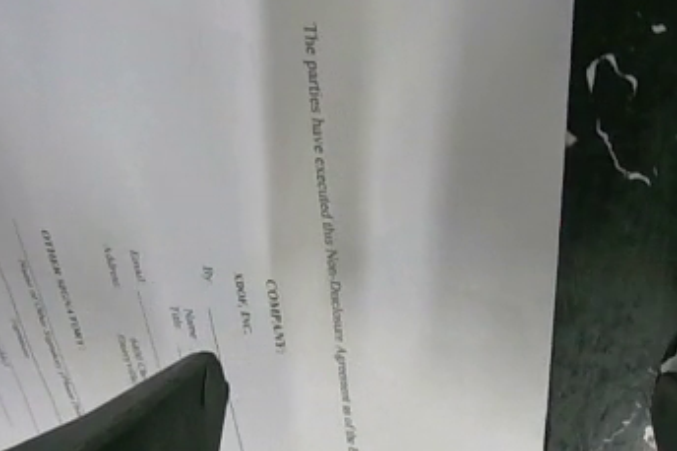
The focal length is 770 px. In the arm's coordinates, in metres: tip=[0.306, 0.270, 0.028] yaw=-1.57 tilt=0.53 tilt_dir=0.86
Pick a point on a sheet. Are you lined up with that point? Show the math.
Sheet: at (178, 83)
Where the gripper would land: (466, 342)
Offset right in the image ≈ -0.063 m
Offset up in the image ≈ 0.050 m
Image right, in the arm's axes = (cos(yaw), sin(yaw)) = (cos(-1.57), sin(-1.57)) = (0.001, -1.000)
Image up, in the arm's axes = (-sin(yaw), cos(yaw)) = (1.000, 0.001)
Move = offset right × image right + offset up × image up = -0.063 × (0.001, -1.000) + 0.050 × (1.000, 0.001) = (0.050, 0.063) m
New position = tip + move = (0.306, 0.270) + (0.050, 0.063) = (0.356, 0.333) m
Length of the move = √(0.050² + 0.063²) = 0.080 m
Lined up (within 0.02 m)? 0.080 ≥ 0.02, so no
